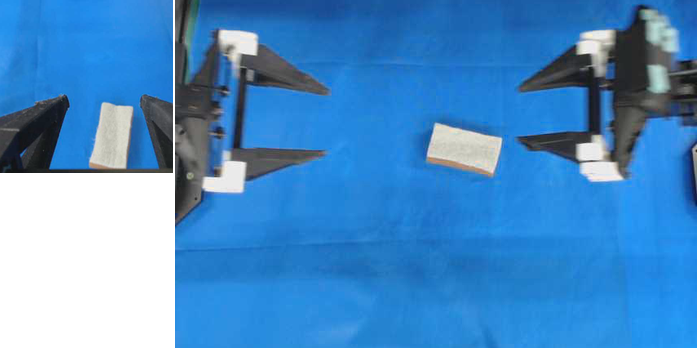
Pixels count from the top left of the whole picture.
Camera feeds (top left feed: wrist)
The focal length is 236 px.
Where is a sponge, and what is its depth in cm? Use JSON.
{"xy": [113, 136], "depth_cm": 37.4}
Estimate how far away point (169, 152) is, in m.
0.122
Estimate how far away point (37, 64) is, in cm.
47.9
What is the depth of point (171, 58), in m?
0.490
